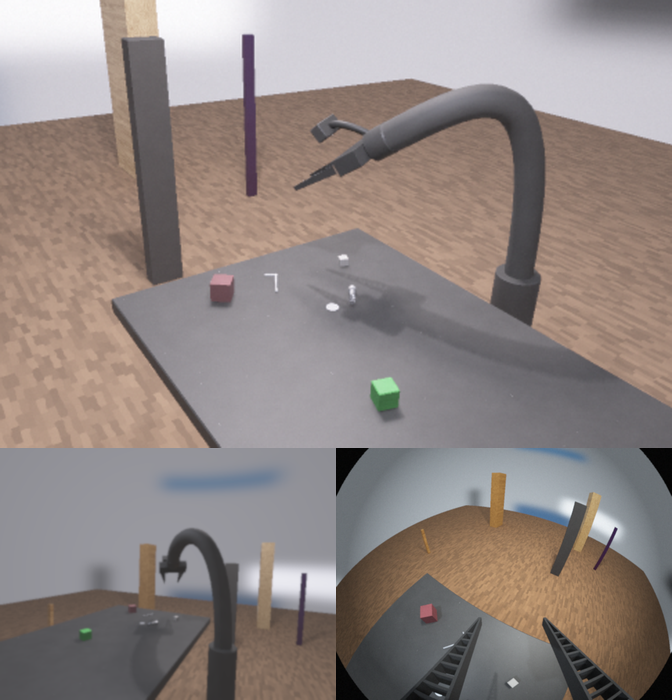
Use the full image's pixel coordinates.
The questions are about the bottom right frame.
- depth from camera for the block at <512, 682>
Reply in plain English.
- Maybe 160 mm.
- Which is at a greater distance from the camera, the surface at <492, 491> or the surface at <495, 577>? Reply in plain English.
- The farther one is the surface at <492, 491>.
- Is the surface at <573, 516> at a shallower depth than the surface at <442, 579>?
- Yep
